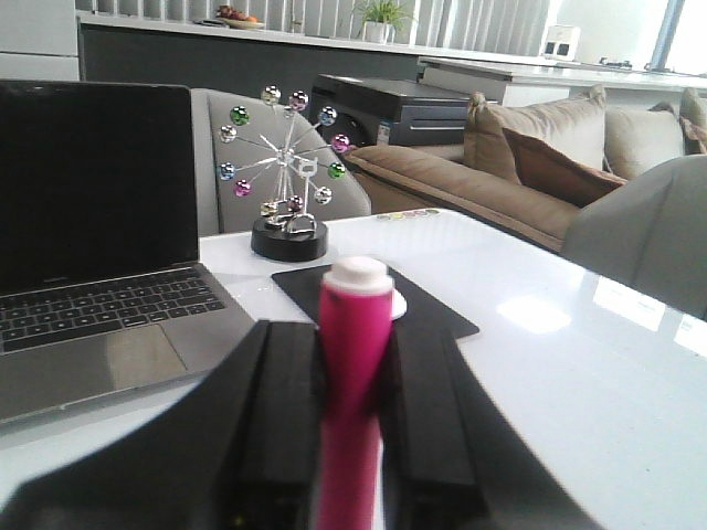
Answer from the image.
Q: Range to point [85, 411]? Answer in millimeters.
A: 414 mm
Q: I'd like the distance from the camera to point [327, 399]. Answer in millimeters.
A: 111 mm
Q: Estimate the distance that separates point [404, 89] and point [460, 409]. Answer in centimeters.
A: 212.9 cm
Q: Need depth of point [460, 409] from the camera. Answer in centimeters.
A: 8.7 cm
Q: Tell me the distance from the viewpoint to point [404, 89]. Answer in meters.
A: 2.117 m
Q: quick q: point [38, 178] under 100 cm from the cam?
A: Yes
